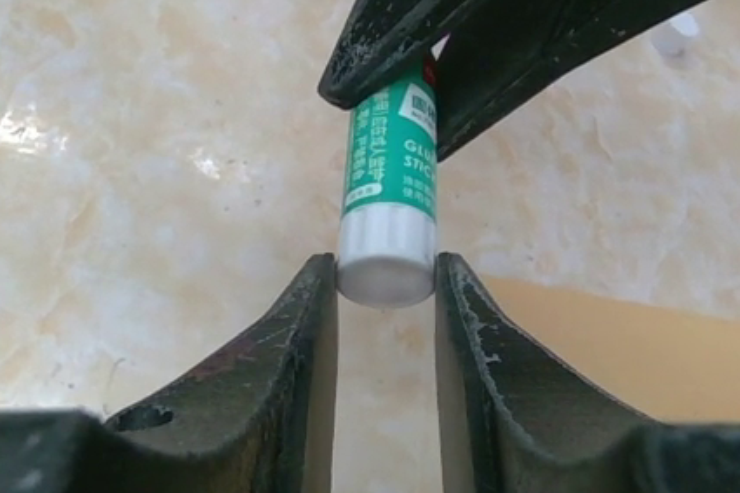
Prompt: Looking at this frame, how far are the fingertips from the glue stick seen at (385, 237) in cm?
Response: Close to 1.4 cm.

